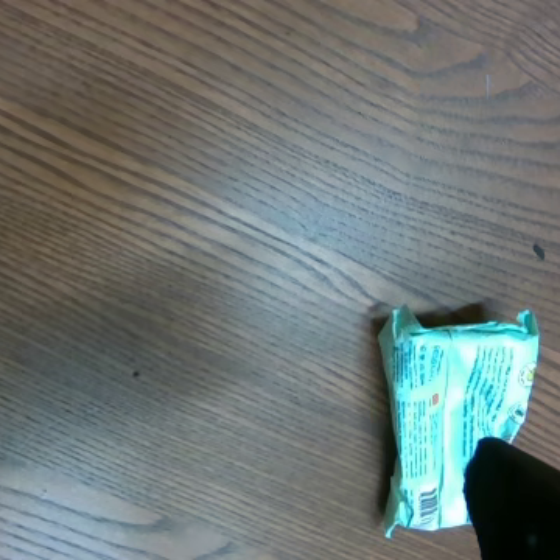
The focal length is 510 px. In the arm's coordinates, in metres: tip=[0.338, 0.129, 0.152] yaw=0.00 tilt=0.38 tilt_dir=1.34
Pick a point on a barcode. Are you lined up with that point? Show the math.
Barcode: pixel (430, 497)
Spot straight below the gripper: (191, 320)
Gap right in the picture ≈ 0.119 m
Gap up in the picture ≈ -0.086 m
Picture right, in the arm's axes = (cos(yaw), sin(yaw)) = (cos(0.00), sin(0.00)) = (1.000, 0.000)
Picture up, in the arm's axes = (-sin(yaw), cos(yaw)) = (0.000, 1.000)
Move = gap right * picture right + gap up * picture up = 0.119 * (1.000, 0.000) + (-0.086) * (0.000, 1.000) = (0.119, -0.086) m
Target = tip + move = (0.338, 0.129) + (0.119, -0.086) = (0.457, 0.043) m
Distance to move = sqrt(0.119^2 + (-0.086)^2) = 0.147 m
Lined up (within 0.02 m)? 0.147 >= 0.02, so no
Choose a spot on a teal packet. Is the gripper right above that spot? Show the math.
Teal packet: pixel (461, 367)
Spot straight below the gripper: (191, 320)
Gap right in the picture ≈ 0.127 m
Gap up in the picture ≈ -0.018 m
Picture right, in the arm's axes = (cos(yaw), sin(yaw)) = (cos(0.00), sin(0.00)) = (1.000, 0.000)
Picture up, in the arm's axes = (-sin(yaw), cos(yaw)) = (0.000, 1.000)
Move = gap right * picture right + gap up * picture up = 0.127 * (1.000, 0.000) + (-0.018) * (0.000, 1.000) = (0.127, -0.018) m
Target = tip + move = (0.338, 0.129) + (0.127, -0.018) = (0.465, 0.111) m
Distance to move = sqrt(0.127^2 + (-0.018)^2) = 0.128 m
Lined up (within 0.02 m)? 0.128 >= 0.02, so no
